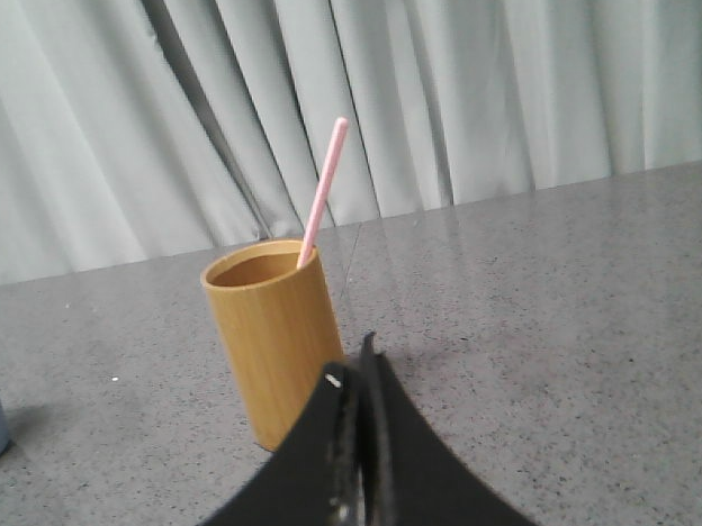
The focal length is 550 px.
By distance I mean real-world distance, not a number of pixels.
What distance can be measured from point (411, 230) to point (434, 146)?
0.429ft

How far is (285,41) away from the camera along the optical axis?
738 mm

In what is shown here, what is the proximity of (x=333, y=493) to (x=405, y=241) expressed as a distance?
0.647 meters

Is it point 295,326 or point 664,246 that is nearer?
point 295,326

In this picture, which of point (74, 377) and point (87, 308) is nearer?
point (74, 377)

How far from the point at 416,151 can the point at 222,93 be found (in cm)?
28.1

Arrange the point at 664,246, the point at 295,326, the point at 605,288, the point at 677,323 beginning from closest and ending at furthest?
the point at 295,326 → the point at 677,323 → the point at 605,288 → the point at 664,246

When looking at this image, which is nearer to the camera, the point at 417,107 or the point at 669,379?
the point at 669,379

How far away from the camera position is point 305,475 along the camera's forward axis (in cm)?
7.3

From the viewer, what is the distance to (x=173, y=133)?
0.800 metres

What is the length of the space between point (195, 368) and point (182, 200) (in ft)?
1.253

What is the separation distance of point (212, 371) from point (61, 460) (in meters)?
0.136

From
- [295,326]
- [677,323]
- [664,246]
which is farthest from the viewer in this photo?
[664,246]

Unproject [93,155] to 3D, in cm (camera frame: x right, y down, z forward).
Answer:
(-38.0, -15.9, 81.9)

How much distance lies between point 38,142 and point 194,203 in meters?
0.249

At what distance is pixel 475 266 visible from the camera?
0.598 metres

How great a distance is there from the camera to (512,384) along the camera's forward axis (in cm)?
40.5

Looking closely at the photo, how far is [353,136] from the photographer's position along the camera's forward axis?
2.536 ft

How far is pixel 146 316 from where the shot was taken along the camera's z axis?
0.676 m

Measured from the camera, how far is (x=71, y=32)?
74.2 centimetres

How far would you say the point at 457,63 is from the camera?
2.331 feet

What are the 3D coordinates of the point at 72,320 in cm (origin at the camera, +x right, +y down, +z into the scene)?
(-35.9, 7.4, 71.9)

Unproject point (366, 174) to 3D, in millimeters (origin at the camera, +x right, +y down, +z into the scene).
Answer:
(22, -127, 795)
